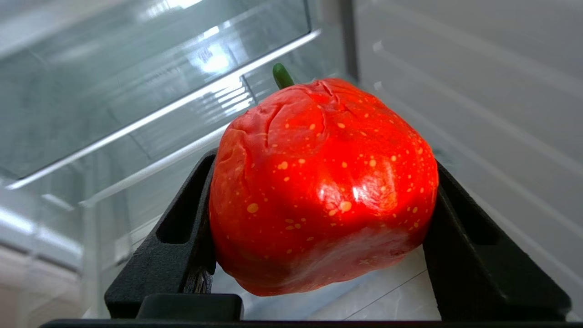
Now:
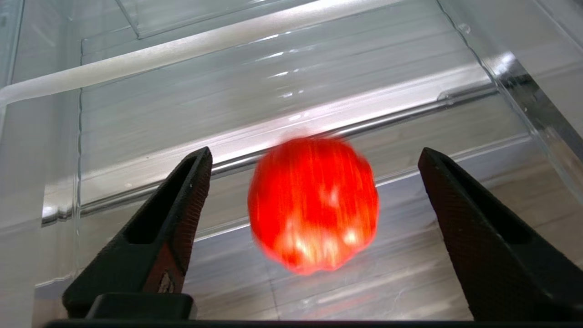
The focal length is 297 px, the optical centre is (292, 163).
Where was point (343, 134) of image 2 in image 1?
hidden
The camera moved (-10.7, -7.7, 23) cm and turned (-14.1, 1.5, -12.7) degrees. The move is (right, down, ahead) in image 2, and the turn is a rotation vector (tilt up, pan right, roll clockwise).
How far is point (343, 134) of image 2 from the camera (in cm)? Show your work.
In image 1: hidden, so can't triangulate
Depth ≈ 31.0 cm
